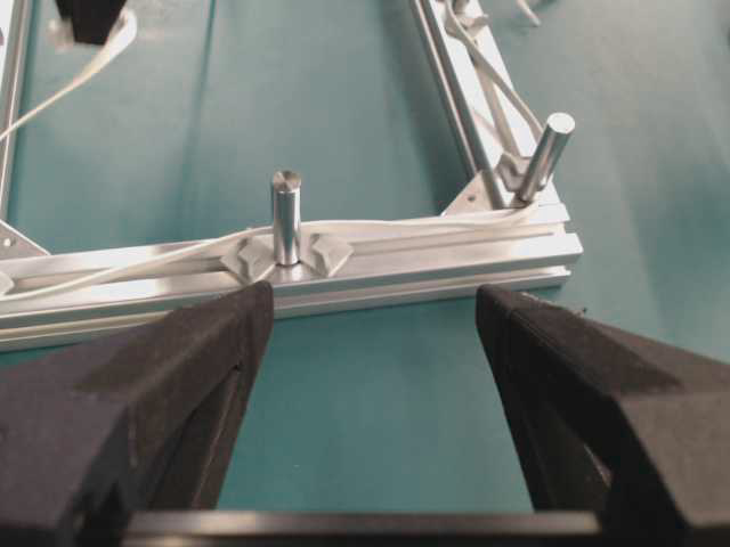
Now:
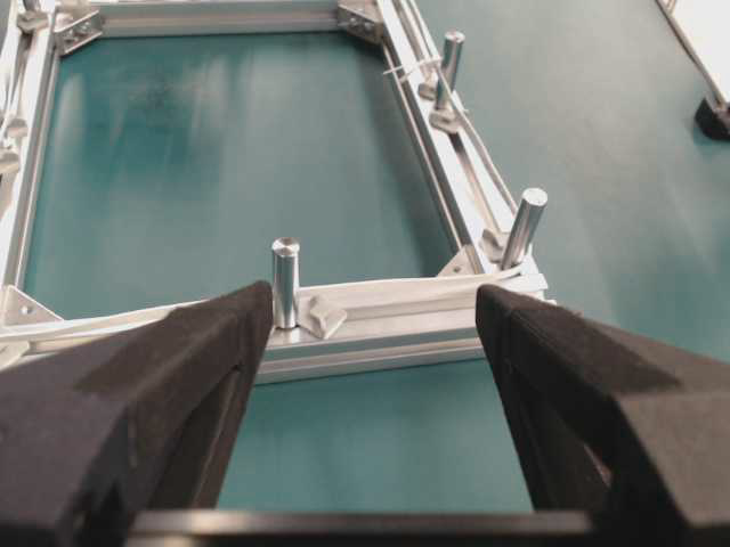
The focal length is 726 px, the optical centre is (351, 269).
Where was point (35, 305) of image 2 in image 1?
[19, 238]
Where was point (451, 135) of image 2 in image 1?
[467, 43]
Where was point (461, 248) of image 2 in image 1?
[476, 174]
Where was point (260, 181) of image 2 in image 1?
[259, 93]
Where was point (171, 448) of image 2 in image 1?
on the gripper
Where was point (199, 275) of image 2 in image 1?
[193, 199]
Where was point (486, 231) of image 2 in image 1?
[504, 157]
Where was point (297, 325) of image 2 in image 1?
[298, 261]
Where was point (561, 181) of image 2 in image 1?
[586, 96]
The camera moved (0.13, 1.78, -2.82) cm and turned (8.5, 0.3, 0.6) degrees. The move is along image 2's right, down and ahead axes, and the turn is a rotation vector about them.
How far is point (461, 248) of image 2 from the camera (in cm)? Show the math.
Same point in image 1: (476, 174)
Lens distortion: small
Without the rotation = (476, 174) rotated by (-8.5, -0.3, -0.6) degrees = (471, 281)
Disparity in y = 281 - 248 = 33 px
Pixels from centre = 281 - 269 = 12 px
Depth = (focal length * move down - pixels from centre * move ahead) / disparity = (726 * 1.78 - 12 * (-2.82)) / 33 = (1292.28 - (-33.84)) / 33 = 1326.12 / 33 = 40.2 cm
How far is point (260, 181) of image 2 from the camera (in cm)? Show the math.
Same point in image 1: (259, 93)
Lens distortion: small
Without the rotation = (259, 93) rotated by (-8.5, -0.3, -0.6) degrees = (256, 205)
Disparity in y = 205 - 181 = 24 px
Pixels from centre = 205 - 269 = -64 px
Depth = (focal length * move down - pixels from centre * move ahead) / disparity = (726 * 1.78 - (-64) * (-2.82)) / 24 = (1292.28 - 180.48) / 24 = 1111.8 / 24 = 46.3 cm
